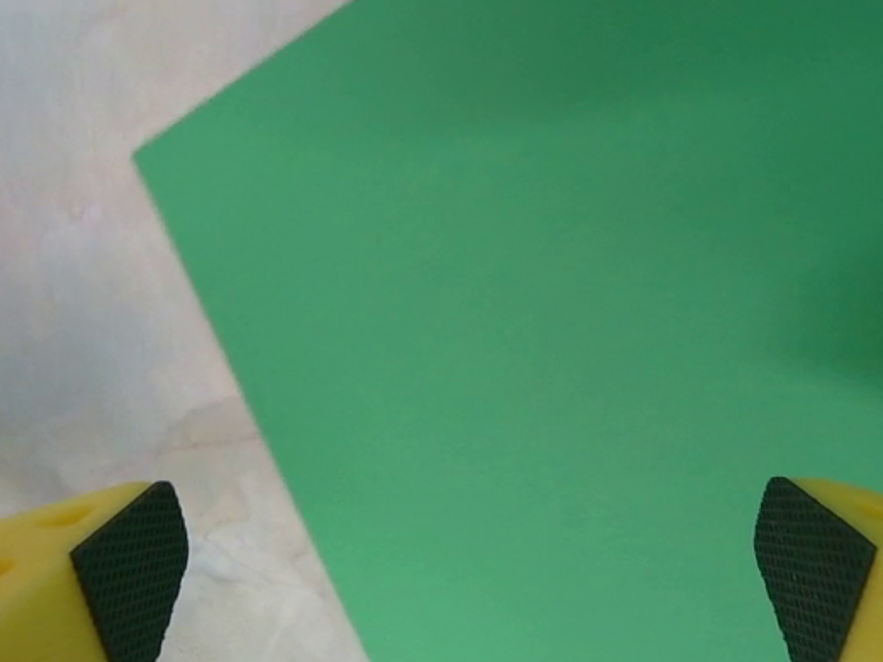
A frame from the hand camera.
**Question:** sideways + vertical offset from gripper axis to the green sheet at (605, 230)
Use mm.
**Answer:** right by 25 millimetres; up by 25 millimetres

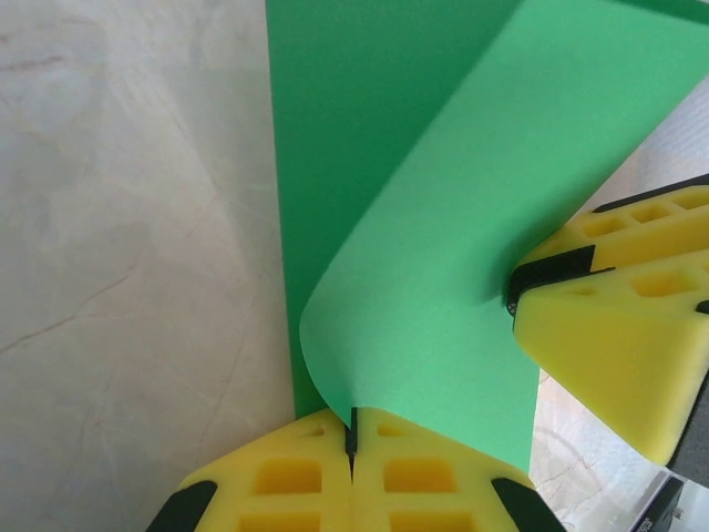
**Question:** sideways + vertical offset from gripper axis to the green sheet at (485, 115)
Use mm.
**Answer:** right by 27 millimetres; up by 61 millimetres

